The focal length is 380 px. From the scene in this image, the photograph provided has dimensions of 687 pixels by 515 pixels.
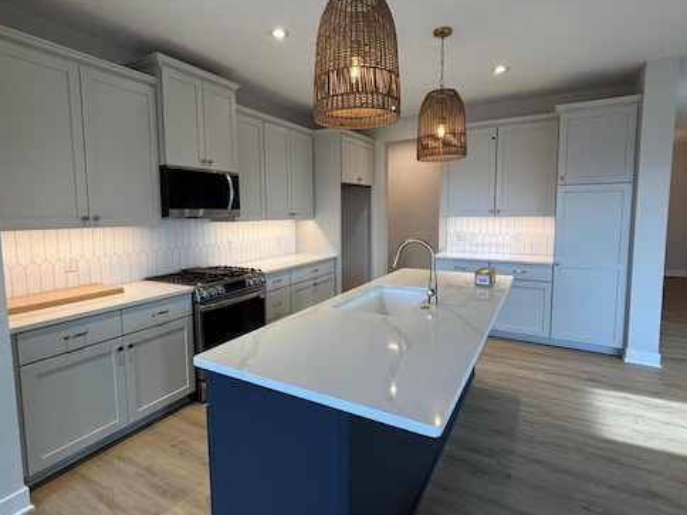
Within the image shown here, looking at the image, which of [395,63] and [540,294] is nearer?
[395,63]

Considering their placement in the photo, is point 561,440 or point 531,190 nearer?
point 561,440

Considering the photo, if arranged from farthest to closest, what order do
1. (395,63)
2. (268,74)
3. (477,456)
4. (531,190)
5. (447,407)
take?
(531,190)
(268,74)
(477,456)
(395,63)
(447,407)

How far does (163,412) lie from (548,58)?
4.09 metres

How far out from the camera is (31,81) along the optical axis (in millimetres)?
2002

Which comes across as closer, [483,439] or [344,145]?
[483,439]

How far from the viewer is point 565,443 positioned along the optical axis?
2.46 metres

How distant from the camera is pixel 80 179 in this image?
2274 mm

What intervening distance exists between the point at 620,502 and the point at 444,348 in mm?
1370

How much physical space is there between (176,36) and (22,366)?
90.4 inches

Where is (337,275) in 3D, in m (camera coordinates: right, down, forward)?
(-0.09, 0.22, 4.72)

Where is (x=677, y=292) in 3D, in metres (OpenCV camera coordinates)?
(5.45, 0.56, 6.50)

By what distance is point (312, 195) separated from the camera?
4.63 metres

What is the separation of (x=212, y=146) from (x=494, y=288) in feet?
7.97

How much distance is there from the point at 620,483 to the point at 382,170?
3.98 m

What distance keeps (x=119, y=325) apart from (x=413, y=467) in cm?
181

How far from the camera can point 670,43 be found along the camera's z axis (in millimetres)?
2924

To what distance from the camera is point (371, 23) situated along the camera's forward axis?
128 cm

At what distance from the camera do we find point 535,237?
14.7 feet

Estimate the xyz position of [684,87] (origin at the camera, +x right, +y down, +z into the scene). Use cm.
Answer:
(352, -177, 402)

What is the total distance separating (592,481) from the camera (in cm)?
213

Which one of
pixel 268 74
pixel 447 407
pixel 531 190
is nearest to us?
pixel 447 407

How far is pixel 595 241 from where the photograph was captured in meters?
3.77
